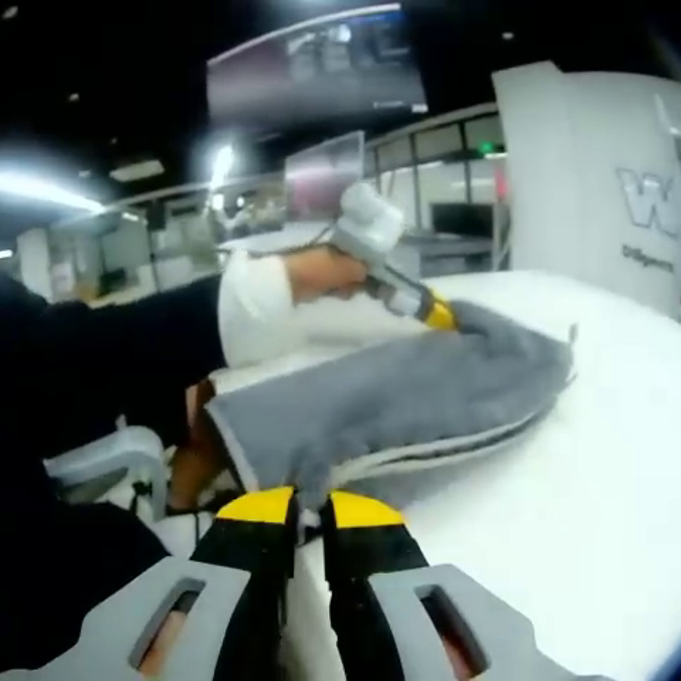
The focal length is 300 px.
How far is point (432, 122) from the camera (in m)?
2.894
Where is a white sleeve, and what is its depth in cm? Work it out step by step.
Pixel: (258, 332)
Edges: (247, 254), (262, 358)
Span in the image = √((262 − 247)² + (358 − 254)²) = 105 px
Actual span ≈ 12.9 cm
Depth = focal length × actual span / span in the image = 300 × 12.9 / 105 = 36.9 cm
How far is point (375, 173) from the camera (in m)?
4.249
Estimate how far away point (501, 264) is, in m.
2.448
